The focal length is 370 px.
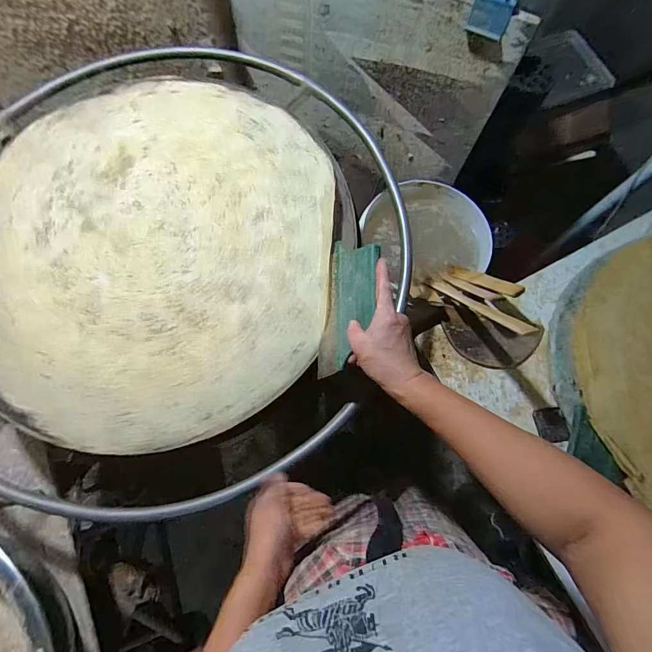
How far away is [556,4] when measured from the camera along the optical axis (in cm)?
112.6

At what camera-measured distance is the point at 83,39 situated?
0.737 metres

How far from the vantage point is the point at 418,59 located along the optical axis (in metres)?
0.728

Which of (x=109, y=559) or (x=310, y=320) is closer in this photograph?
(x=310, y=320)

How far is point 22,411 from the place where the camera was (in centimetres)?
51.2

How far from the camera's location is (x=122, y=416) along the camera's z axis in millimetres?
514

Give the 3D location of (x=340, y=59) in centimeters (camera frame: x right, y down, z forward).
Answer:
(3.0, -58.4, 79.6)

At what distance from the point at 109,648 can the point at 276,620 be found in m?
1.181

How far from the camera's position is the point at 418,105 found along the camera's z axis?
0.809 meters

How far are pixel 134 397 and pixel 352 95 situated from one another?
80.3 cm

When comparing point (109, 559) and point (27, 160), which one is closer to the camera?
point (27, 160)

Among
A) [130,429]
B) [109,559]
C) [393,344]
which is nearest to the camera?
[393,344]

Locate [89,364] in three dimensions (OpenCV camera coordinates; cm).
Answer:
(-34.0, 5.5, 53.2)

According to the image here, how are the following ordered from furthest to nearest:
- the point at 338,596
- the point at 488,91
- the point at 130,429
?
the point at 488,91 → the point at 130,429 → the point at 338,596

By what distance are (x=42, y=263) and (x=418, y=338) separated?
65.4 centimetres

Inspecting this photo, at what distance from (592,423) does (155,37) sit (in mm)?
1167

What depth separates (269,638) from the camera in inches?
9.66

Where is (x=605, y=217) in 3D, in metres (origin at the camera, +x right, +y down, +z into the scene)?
(0.784, -0.306, 1.037)

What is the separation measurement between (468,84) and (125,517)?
3.126 feet

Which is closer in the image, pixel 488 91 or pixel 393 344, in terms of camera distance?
pixel 393 344

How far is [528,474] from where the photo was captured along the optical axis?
330 millimetres

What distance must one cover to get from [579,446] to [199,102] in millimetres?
913

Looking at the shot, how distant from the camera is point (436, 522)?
55.1cm
